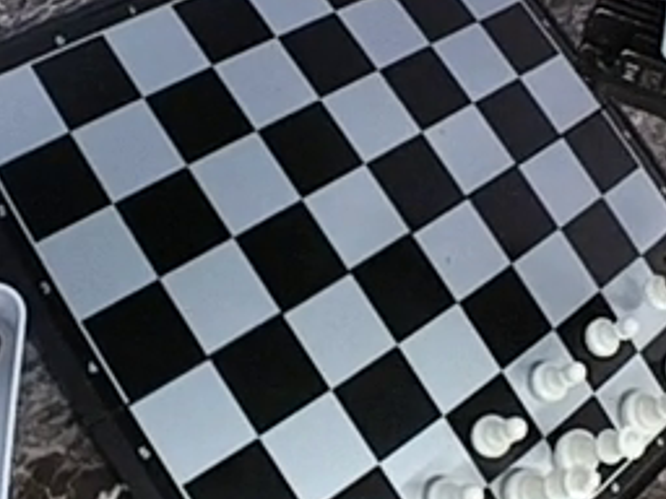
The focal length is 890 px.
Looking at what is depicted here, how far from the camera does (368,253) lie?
1.103 feet

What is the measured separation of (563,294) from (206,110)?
162mm

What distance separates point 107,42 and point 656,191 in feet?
0.831

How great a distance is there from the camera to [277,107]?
13.52 inches

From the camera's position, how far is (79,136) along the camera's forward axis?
1.023ft

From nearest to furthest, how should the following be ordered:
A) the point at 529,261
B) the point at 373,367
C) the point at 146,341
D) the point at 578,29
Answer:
the point at 146,341, the point at 373,367, the point at 529,261, the point at 578,29

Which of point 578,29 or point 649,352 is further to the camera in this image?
point 578,29

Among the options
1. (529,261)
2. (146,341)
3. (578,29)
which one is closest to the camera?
(146,341)

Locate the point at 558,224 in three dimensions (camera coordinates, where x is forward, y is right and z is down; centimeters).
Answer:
(37.1, 9.5, -1.0)

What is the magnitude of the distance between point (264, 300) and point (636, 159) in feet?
0.642

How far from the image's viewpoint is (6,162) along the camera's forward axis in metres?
0.299

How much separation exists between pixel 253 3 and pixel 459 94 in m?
0.095

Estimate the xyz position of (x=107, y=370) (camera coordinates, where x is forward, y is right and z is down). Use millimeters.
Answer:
(290, -74, 41)

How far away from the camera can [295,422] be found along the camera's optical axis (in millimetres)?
306

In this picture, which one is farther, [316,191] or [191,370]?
[316,191]

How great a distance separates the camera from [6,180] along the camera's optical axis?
29.8cm

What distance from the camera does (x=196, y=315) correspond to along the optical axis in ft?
1.004

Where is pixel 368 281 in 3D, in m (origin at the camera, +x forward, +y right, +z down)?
(0.333, 0.013, 0.012)

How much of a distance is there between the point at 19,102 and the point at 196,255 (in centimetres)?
8.6

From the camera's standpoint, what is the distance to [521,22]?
1.329 feet

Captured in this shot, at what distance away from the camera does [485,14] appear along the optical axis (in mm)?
397

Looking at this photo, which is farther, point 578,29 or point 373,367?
point 578,29

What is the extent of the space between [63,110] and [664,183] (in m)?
0.271
